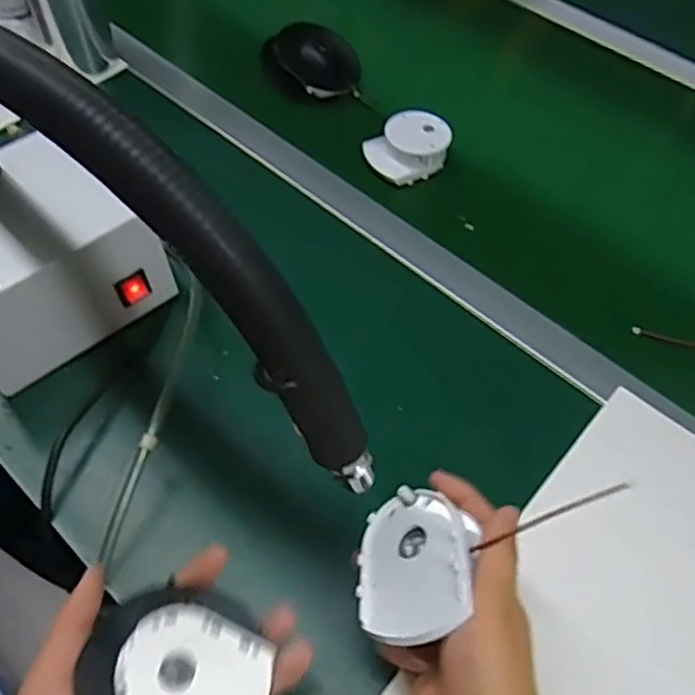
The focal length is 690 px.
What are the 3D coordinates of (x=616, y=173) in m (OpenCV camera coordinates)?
(0.390, -0.252, 0.996)

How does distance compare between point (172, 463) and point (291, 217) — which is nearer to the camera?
point (172, 463)

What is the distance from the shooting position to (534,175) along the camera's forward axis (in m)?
1.045

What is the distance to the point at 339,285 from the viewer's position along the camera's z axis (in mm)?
731

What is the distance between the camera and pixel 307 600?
51.2 cm

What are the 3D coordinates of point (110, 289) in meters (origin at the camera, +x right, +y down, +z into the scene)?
(-0.180, -0.044, 0.524)

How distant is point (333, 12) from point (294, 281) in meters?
0.569

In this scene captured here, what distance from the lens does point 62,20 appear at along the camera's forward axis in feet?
2.313

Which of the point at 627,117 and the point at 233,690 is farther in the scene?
the point at 627,117

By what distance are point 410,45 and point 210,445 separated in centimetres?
76.0

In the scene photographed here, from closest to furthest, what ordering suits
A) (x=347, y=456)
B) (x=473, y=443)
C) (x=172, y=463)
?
(x=347, y=456), (x=172, y=463), (x=473, y=443)

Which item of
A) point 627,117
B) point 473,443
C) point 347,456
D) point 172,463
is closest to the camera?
point 347,456

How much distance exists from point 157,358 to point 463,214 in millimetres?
681

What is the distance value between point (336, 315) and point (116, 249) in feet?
0.937

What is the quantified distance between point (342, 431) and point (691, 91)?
826 millimetres

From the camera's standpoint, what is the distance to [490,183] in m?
1.073

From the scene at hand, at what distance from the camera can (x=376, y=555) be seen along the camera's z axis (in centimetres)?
37.9

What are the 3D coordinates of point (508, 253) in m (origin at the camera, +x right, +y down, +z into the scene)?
(0.253, -0.148, 1.080)

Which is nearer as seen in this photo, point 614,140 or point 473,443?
point 473,443

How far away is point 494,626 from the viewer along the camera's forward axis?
331 millimetres

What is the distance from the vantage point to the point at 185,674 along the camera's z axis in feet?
1.168

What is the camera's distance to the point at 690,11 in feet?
2.897

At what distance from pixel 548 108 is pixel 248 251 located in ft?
2.814
